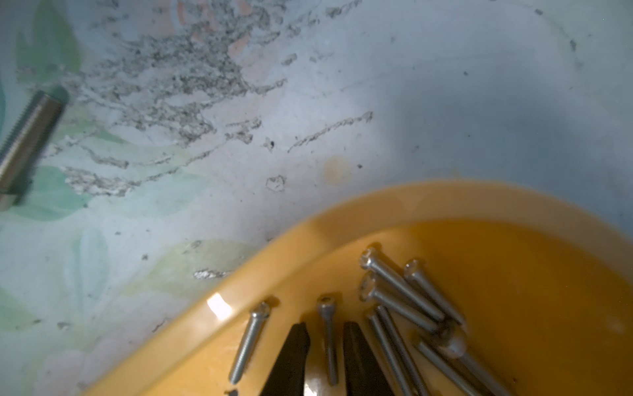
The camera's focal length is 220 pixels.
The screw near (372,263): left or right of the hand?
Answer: Right.
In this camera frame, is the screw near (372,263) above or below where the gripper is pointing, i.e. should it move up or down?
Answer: Up.
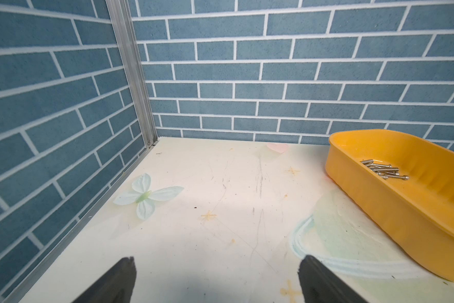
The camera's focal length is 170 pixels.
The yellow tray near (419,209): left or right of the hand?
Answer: Right.
